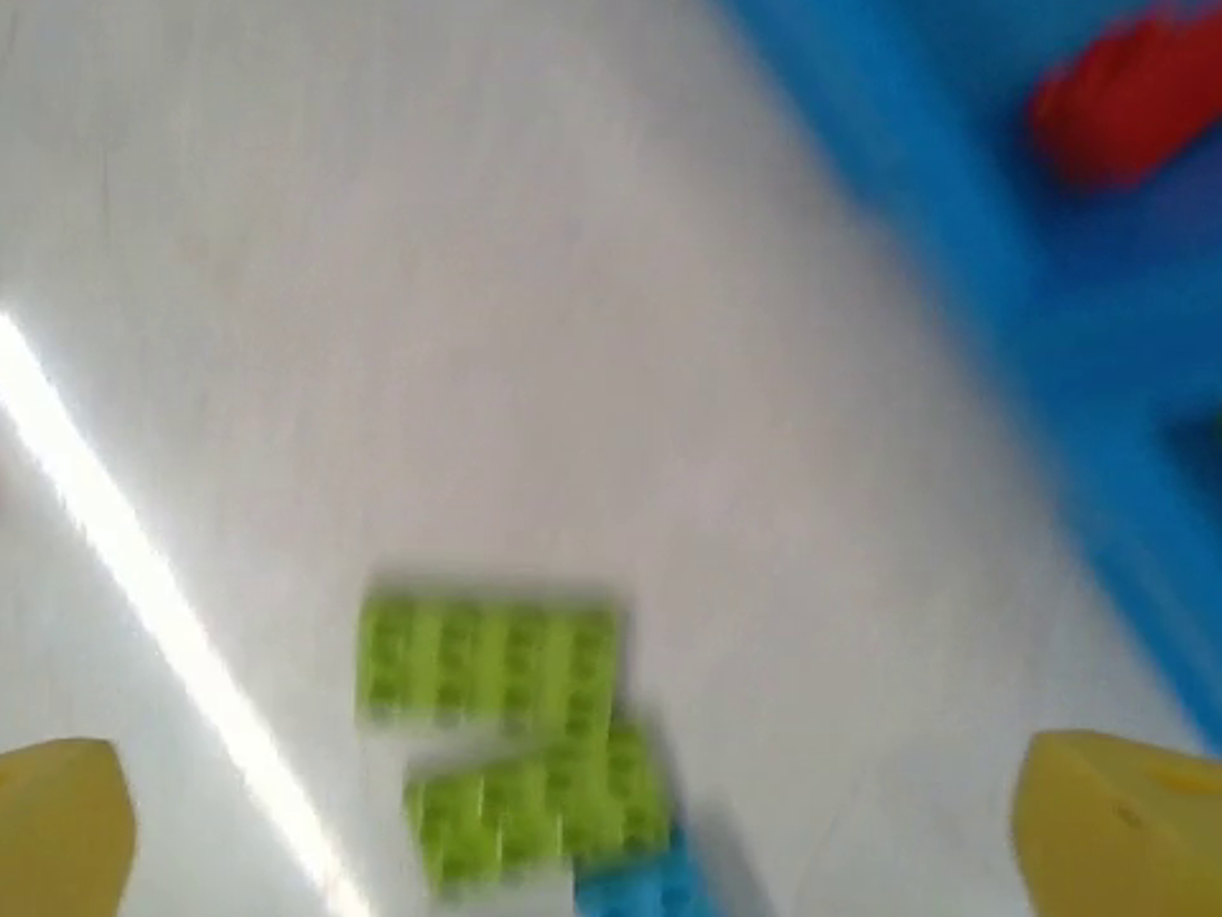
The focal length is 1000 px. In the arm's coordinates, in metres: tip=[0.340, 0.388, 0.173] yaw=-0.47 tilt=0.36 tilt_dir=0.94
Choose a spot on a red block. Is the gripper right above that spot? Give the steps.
Red block: at (1162, 77)
Where the gripper would land: (527, 485)
Gap right in the picture ≈ 0.132 m
Gap up in the picture ≈ 0.089 m
Picture right, in the arm's axes = (cos(yaw), sin(yaw)) = (cos(-0.47), sin(-0.47)) = (0.892, -0.453)
Picture up, in the arm's axes = (-sin(yaw), cos(yaw)) = (0.453, 0.892)
Move = gap right × picture right + gap up × picture up = 0.132 × (0.892, -0.453) + 0.089 × (0.453, 0.892) = (0.158, 0.020) m
New position = tip + move = (0.340, 0.388) + (0.158, 0.020) = (0.498, 0.408) m
Length of the move = √(0.158² + 0.020²) = 0.159 m
Lined up (within 0.02 m)? 0.159 ≥ 0.02, so no
